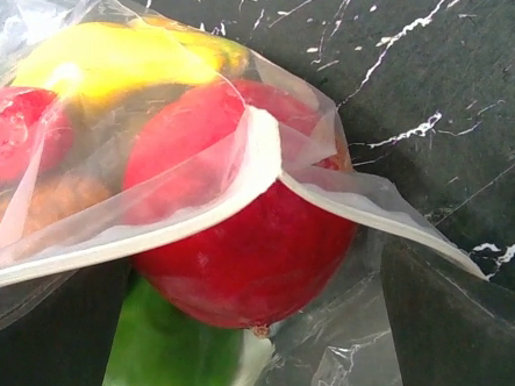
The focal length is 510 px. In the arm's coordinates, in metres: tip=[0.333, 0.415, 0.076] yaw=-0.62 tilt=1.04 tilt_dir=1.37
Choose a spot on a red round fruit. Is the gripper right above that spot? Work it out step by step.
Red round fruit: pixel (254, 241)
Going straight down, the gripper lands at: (232, 235)
Offset right in the image ≈ 0.019 m
Offset up in the image ≈ 0.000 m
Image right, in the arm's axes = (cos(yaw), sin(yaw)) = (cos(-0.62), sin(-0.62)) = (0.814, -0.581)
Image up, in the arm's axes = (-sin(yaw), cos(yaw)) = (0.581, 0.814)
Move = offset right × image right + offset up × image up = 0.019 × (0.814, -0.581) + 0.000 × (0.581, 0.814) = (0.015, -0.011) m
Goal = tip + move = (0.333, 0.415) + (0.015, -0.011) = (0.348, 0.404) m
Distance to move = √(0.015² + (-0.011)²) = 0.019 m
Lined up (within 0.02 m)? 0.019 < 0.02, so yes
